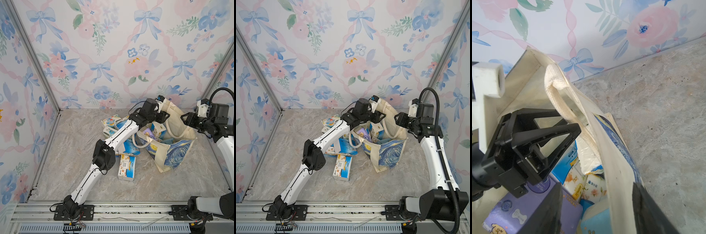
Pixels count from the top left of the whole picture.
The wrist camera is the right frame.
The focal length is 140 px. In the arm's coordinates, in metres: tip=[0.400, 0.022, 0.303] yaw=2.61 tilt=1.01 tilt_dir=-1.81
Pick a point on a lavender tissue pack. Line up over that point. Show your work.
Lavender tissue pack: pixel (518, 209)
Going straight down, the gripper lands at: (649, 189)
Offset right in the picture ≈ -0.179 m
Offset up in the picture ≈ -0.029 m
Picture right, in the arm's axes = (cos(yaw), sin(yaw)) = (cos(2.61), sin(2.61)) = (-0.862, 0.507)
Picture up, in the arm's axes = (-sin(yaw), cos(yaw)) = (-0.507, -0.862)
Move = offset right × picture right + offset up × picture up = -0.179 × (-0.862, 0.507) + (-0.029) × (-0.507, -0.862) = (0.169, -0.066) m
Goal = tip + move = (0.400, 0.022) + (0.169, -0.066) = (0.569, -0.044) m
Length of the move = √(0.169² + (-0.066)²) = 0.181 m
Lined up before moving (within 0.02 m)? 0.181 ≥ 0.02, so no
